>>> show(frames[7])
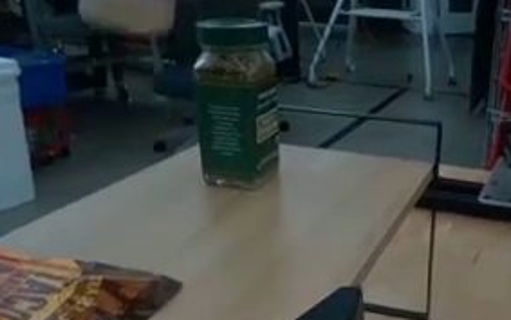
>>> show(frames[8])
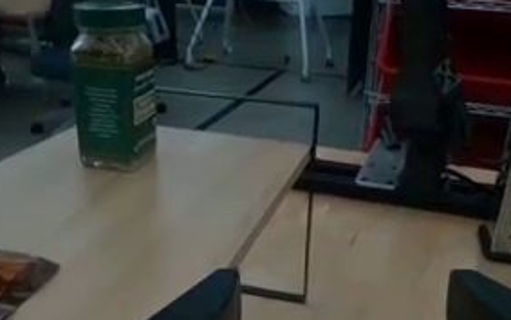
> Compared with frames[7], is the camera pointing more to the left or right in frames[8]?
right
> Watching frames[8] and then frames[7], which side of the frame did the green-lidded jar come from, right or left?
left
